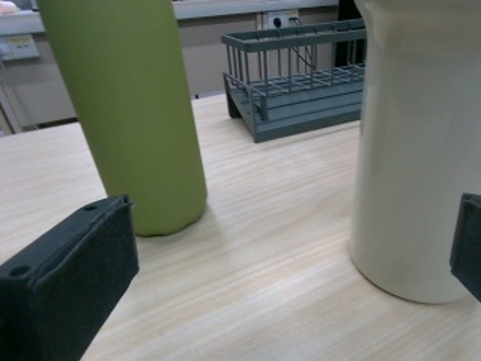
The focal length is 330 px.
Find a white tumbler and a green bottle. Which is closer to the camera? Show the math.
White tumbler: at (477, 62), depth ≈ 11.0 cm
Green bottle: at (113, 38), depth ≈ 16.4 cm
Depths: 11.0 < 16.4
Closer: white tumbler
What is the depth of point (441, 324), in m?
0.16
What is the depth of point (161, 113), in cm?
19.4
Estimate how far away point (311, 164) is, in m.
0.31
